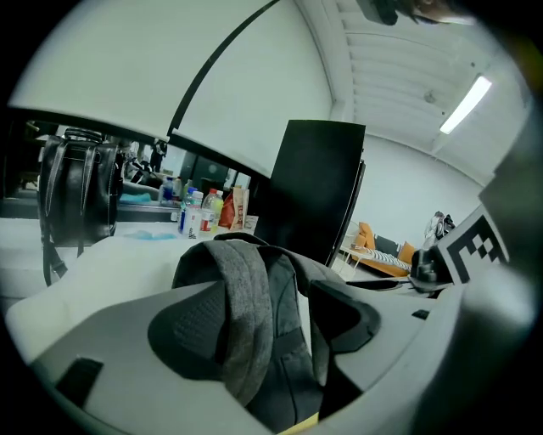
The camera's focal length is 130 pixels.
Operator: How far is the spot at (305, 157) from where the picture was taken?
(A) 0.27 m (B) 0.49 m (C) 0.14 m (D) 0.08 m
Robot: B
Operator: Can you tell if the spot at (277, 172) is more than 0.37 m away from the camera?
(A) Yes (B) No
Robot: A
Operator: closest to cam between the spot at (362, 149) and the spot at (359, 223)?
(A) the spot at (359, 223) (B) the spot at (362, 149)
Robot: B
